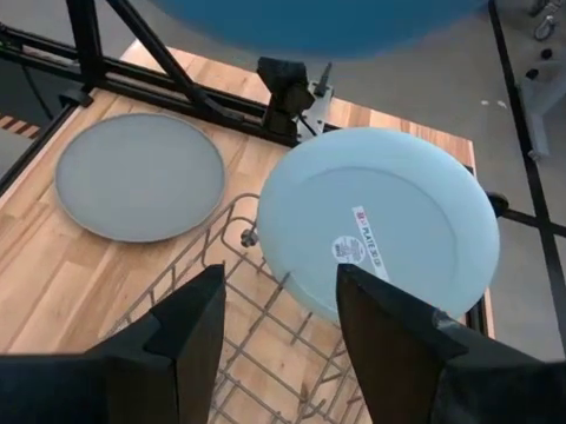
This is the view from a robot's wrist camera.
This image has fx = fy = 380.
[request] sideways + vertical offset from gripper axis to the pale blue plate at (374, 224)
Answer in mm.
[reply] Right by 121 mm / down by 92 mm
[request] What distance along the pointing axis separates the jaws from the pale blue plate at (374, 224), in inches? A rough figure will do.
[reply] 10 in
